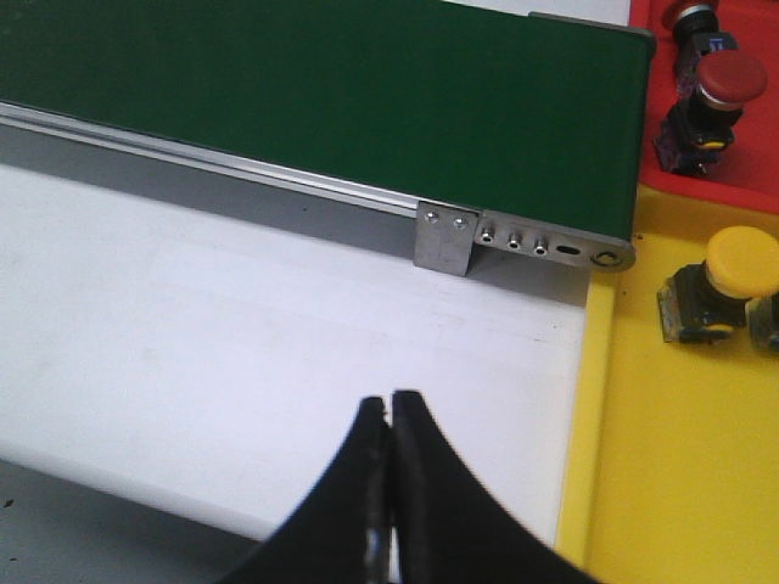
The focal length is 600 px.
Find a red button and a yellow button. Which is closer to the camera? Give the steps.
Red button: at (732, 76), depth: about 34.1 cm
Yellow button: at (743, 254), depth: about 28.7 cm
Depths: 28.7 < 34.1
Answer: yellow button
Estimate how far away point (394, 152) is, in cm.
33.1
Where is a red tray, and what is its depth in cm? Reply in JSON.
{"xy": [745, 181], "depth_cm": 39.8}
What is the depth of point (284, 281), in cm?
37.4
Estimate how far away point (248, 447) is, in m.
0.326
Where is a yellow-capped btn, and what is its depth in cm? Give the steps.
Location: (701, 301)
Endpoints: (697, 264), (745, 315)
Size in pixels = sqrt((745 - 697)^2 + (315 - 264)^2) = 70 px
True size: about 3.5 cm
Distance from the camera = focal length * true size / size in pixels = 600 * 3.5 / 70 = 30.0 cm
